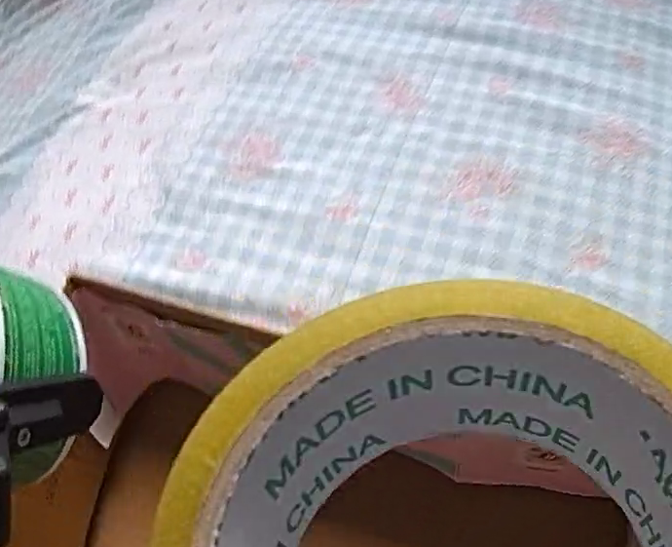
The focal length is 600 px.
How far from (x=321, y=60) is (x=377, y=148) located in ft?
0.381

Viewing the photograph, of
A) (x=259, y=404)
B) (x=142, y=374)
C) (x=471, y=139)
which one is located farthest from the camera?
(x=471, y=139)

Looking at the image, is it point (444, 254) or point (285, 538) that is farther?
point (444, 254)

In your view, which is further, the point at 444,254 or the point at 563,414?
the point at 444,254

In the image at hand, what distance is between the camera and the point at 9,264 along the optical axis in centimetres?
43.5

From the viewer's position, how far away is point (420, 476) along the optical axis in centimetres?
29.3

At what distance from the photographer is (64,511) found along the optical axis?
0.938 feet

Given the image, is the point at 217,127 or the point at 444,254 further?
the point at 217,127

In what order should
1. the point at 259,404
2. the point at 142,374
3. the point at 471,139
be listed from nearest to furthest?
1. the point at 259,404
2. the point at 142,374
3. the point at 471,139

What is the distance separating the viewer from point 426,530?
28.1 cm

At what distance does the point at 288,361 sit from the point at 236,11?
53.9 centimetres

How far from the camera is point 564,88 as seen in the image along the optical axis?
1.371ft

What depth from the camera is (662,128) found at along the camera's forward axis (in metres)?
0.383

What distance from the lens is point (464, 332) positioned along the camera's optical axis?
0.086 meters

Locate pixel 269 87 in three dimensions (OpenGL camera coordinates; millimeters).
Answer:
(-59, 151, -476)

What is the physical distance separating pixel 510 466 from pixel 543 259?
137 millimetres

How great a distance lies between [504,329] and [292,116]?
0.394 meters

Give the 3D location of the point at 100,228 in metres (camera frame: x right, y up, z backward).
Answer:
(-0.184, 0.037, -0.442)

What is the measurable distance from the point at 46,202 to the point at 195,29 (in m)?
0.216

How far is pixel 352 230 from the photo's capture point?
38.9 centimetres

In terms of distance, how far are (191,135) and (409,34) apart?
0.197m

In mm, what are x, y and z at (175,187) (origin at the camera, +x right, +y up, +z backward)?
(-123, 65, -443)

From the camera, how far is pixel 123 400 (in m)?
0.334
